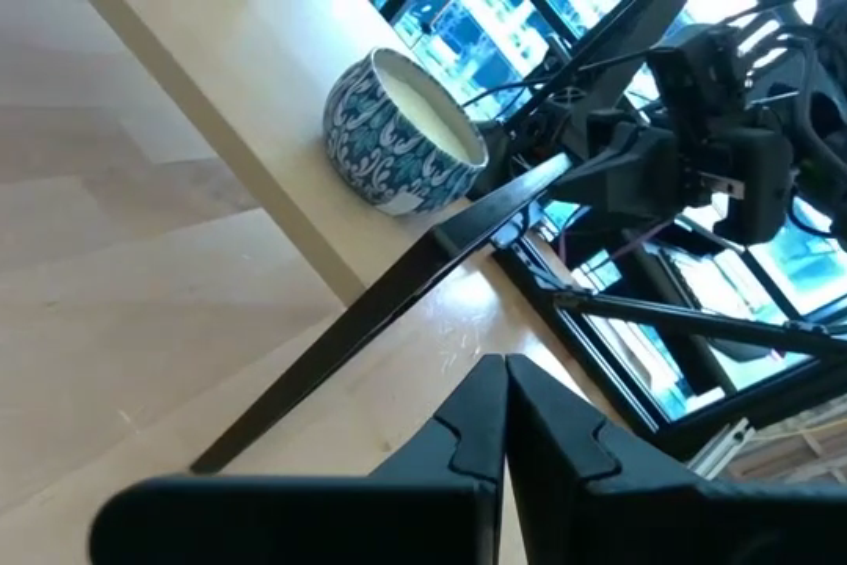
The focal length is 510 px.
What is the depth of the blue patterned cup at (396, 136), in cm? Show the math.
Physical size ≈ 5.7 cm
Edge pixels: (339, 79), (458, 198)
Apparent size = √((458 - 339)² + (198 - 79)²) = 168 px
Distance from the camera = focal length · physical size / apparent size = 510 · 5.7 / 168 = 17.3 cm
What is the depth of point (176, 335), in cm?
26.6
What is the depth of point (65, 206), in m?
0.262
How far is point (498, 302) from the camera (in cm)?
54.2
